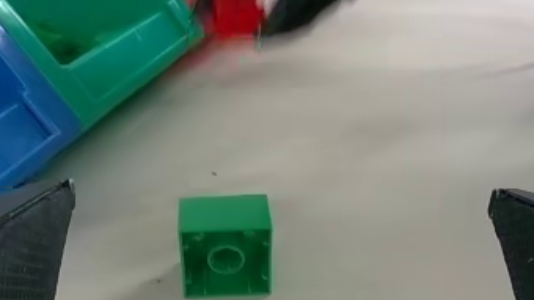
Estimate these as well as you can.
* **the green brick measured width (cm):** 3.2
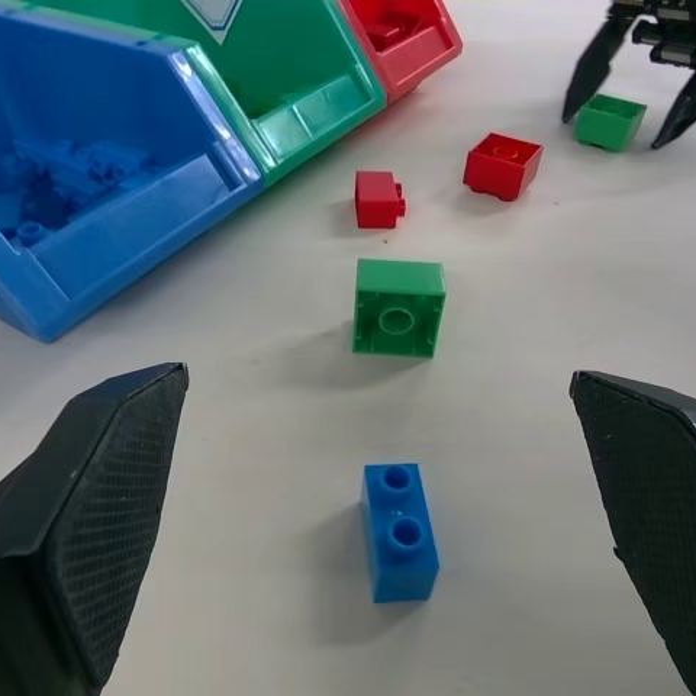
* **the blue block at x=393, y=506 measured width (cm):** 1.7
